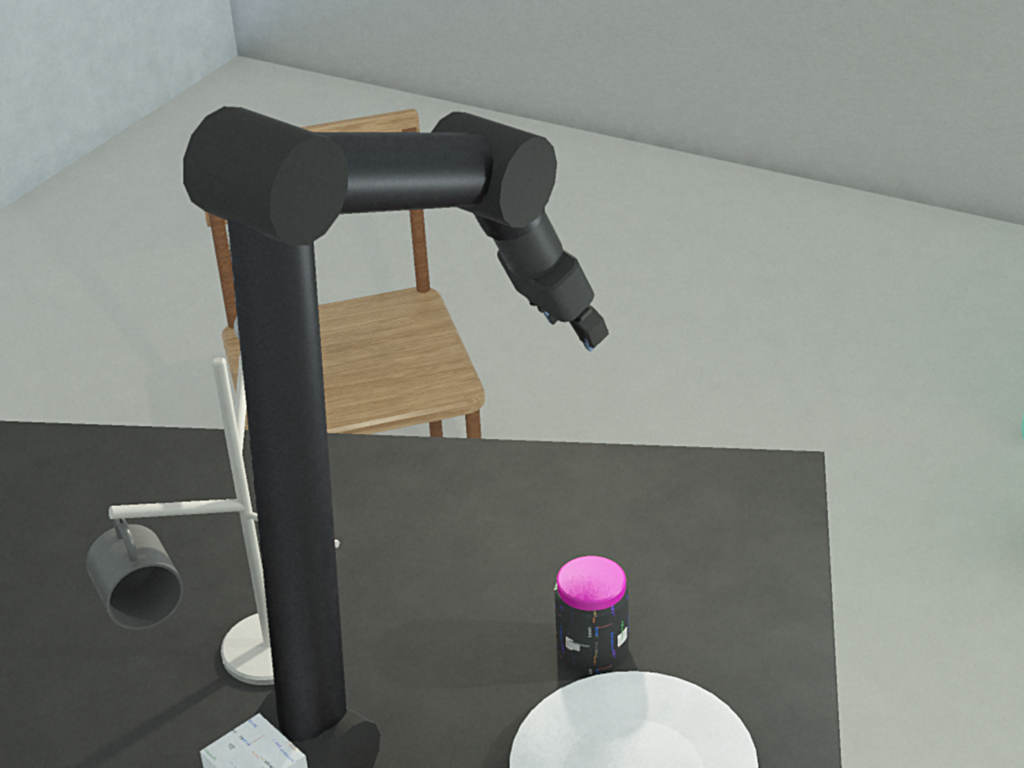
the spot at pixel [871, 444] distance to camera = 3.6 m
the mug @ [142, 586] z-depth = 1.8 m
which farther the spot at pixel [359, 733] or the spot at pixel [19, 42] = the spot at pixel [19, 42]
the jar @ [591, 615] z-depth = 1.8 m
